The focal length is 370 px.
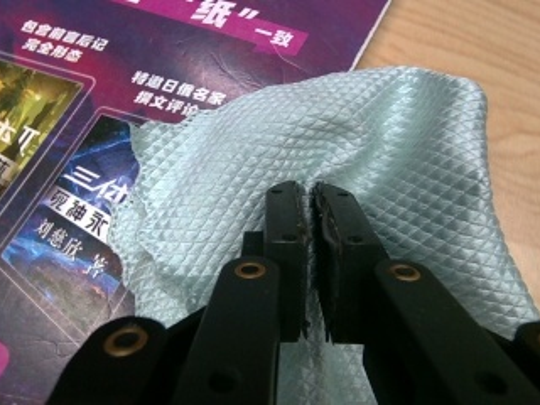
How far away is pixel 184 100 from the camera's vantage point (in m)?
0.119

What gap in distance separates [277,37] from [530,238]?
0.106 meters

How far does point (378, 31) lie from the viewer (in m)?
0.134

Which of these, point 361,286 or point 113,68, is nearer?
point 361,286

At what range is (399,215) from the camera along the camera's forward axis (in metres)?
0.096

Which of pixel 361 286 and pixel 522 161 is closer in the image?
pixel 361 286

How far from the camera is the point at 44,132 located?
117 millimetres

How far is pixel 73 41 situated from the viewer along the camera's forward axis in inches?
4.91

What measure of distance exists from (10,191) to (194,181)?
61mm

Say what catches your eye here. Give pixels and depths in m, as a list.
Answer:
- pale green cloth [390,144]: 0.103 m

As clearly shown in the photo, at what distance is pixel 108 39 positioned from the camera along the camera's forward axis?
125 millimetres

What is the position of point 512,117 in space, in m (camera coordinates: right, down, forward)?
(0.084, -0.030, 0.125)

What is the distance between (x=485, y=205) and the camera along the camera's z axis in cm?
8.9

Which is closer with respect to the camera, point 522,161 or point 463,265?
point 463,265

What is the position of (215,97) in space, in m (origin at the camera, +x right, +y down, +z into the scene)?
(-0.018, -0.034, 0.119)

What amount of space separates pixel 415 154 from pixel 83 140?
100mm

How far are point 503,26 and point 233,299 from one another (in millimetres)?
144

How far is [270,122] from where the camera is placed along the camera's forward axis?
9.9cm
